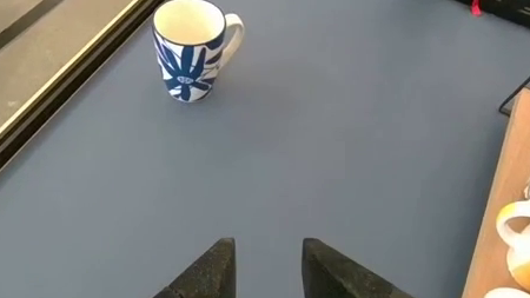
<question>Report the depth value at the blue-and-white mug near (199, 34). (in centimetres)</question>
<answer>45.6 centimetres, roughly.</answer>
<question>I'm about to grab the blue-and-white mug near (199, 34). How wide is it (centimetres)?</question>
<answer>Around 9.3 centimetres, I'd say.</answer>
